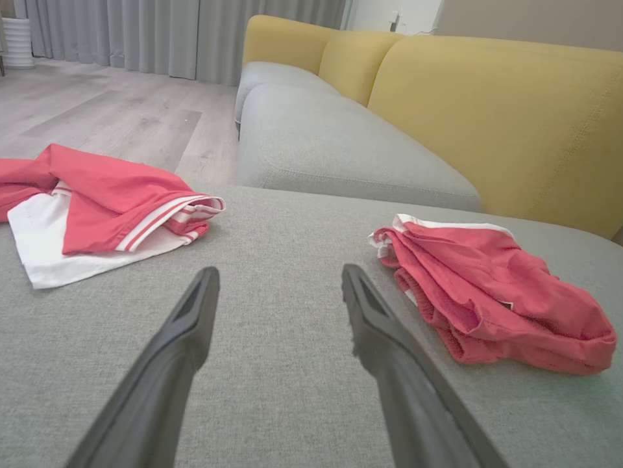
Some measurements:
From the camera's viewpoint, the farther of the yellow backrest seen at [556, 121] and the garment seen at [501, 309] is the yellow backrest.
